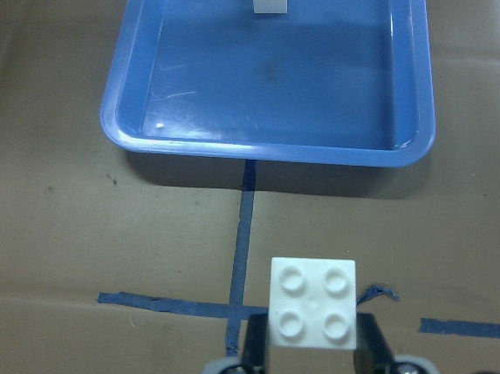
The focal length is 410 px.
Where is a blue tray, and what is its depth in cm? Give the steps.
Position in the image: (325, 82)
Edges: (109, 75), (430, 75)
Size in the image = 430 - 109 = 321 px
Real size ≈ 26.2 cm
Distance from the camera = focal length × real size / size in the image = 410 × 26.2 / 321 = 33.5 cm
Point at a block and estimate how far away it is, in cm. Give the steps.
Position in the image: (312, 297)
Edges: (311, 347), (314, 259)
Size in the image = √((314 - 311)² + (347 - 259)²) = 88 px
Real size ≈ 3.1 cm
Distance from the camera = focal length × real size / size in the image = 410 × 3.1 / 88 = 14.4 cm
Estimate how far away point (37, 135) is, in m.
0.347
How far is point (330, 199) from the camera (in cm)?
32.6
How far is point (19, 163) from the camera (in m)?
0.338
